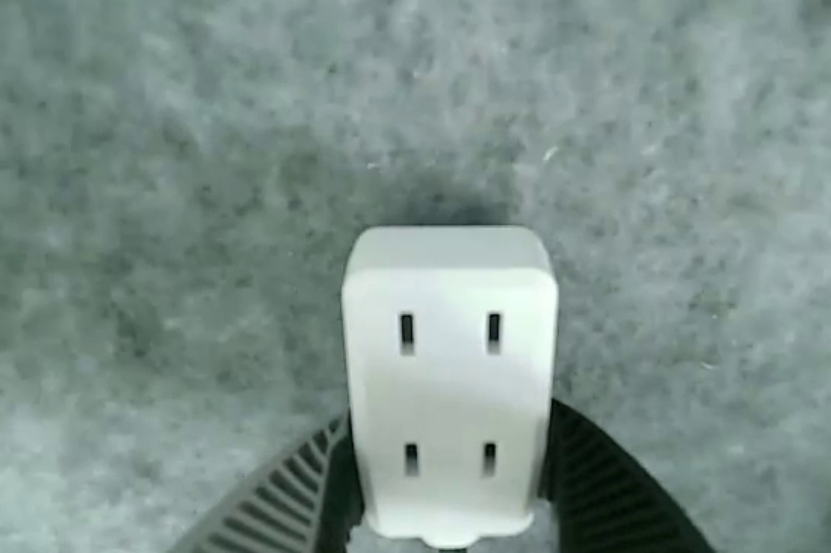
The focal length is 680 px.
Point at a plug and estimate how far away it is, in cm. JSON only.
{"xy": [447, 307], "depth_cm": 9.6}
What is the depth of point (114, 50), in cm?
9.5
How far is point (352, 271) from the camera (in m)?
0.096
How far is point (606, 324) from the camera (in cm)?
12.6
